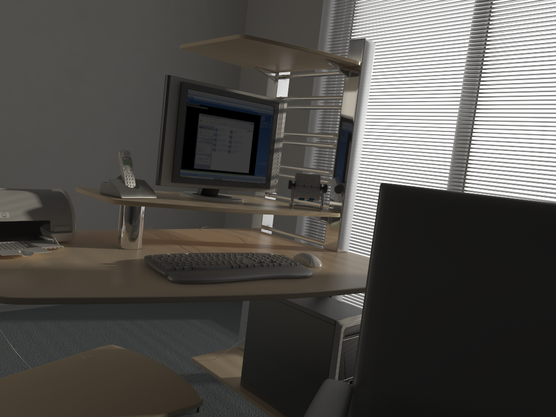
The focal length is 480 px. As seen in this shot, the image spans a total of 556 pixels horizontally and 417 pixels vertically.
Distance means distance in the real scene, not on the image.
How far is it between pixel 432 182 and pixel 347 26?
1176 mm

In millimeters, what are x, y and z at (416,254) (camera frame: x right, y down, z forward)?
(241, 81, 838)

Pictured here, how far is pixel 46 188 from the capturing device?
2.92 m

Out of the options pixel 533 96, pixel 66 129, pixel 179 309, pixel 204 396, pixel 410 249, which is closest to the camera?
pixel 410 249

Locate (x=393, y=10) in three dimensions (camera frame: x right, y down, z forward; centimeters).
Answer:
(68, -117, 285)

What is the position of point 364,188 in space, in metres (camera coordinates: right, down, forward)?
(0.55, -0.13, 3.10)

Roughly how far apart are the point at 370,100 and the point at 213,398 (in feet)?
6.59

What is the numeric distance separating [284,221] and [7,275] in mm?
2360

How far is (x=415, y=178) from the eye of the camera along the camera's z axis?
9.31 feet

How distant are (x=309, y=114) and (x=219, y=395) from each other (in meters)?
1.87

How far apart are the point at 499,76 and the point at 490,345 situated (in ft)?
6.54

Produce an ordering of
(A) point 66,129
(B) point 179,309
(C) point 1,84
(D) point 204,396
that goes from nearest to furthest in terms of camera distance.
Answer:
(D) point 204,396 < (C) point 1,84 < (A) point 66,129 < (B) point 179,309

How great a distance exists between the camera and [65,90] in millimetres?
2910

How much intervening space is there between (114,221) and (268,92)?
5.23ft

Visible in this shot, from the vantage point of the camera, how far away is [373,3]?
295 centimetres

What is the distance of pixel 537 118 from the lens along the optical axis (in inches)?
88.0

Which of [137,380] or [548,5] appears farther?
[548,5]

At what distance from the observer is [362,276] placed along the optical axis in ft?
5.01

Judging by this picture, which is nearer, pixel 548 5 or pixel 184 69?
pixel 548 5

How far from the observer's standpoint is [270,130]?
189cm

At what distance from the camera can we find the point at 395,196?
34.2 inches

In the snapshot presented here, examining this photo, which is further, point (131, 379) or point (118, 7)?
point (118, 7)

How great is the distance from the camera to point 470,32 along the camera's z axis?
8.24ft
